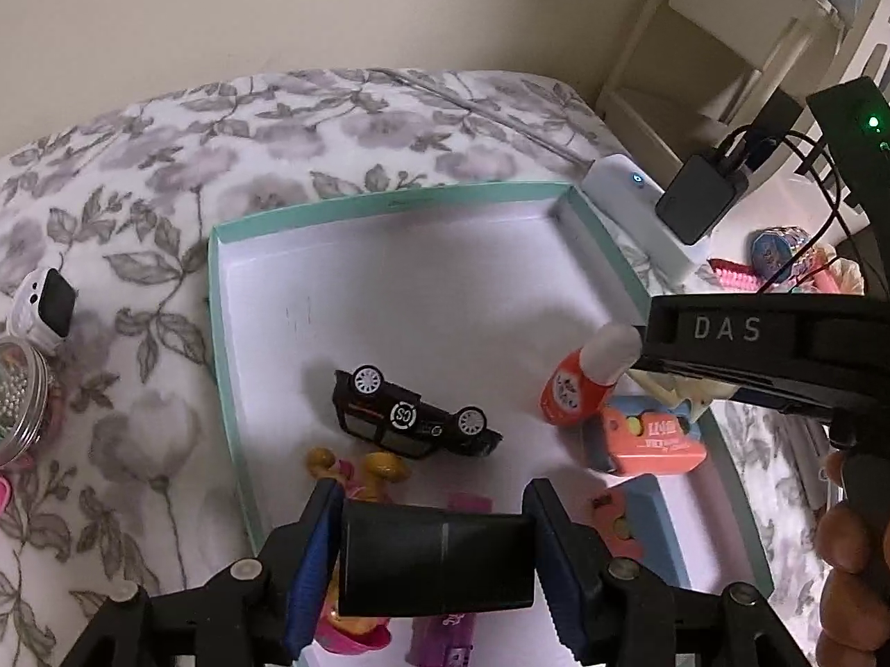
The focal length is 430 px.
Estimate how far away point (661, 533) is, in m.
0.152
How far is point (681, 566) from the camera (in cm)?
14.7
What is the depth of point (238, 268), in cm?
21.8
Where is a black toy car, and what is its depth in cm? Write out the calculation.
Pixel: (380, 411)
Edge pixels: (334, 389), (490, 452)
Size in the image = sqrt((490 - 334)^2 + (452 - 389)^2) = 168 px
Physical size ≈ 6.8 cm
Depth = focal length * physical size / size in the image = 430 * 6.8 / 168 = 17.4 cm
